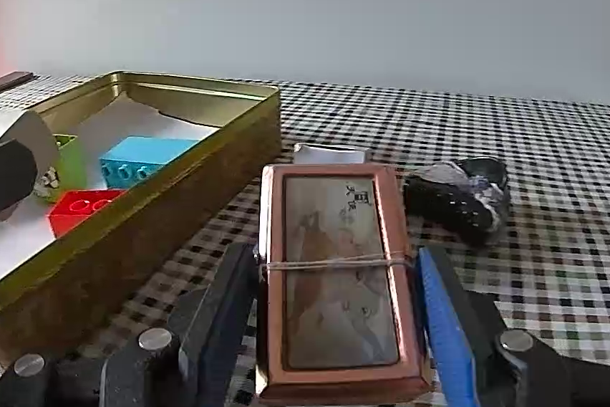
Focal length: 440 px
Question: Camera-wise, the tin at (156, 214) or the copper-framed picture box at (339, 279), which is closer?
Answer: Between the tin at (156, 214) and the copper-framed picture box at (339, 279), the one closer to the camera is the copper-framed picture box.

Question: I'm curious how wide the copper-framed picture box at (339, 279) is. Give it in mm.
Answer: The width of the copper-framed picture box at (339, 279) is 38 mm.

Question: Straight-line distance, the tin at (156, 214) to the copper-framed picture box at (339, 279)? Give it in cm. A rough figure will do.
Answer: distance from the tin at (156, 214) to the copper-framed picture box at (339, 279) is roughly 14 cm

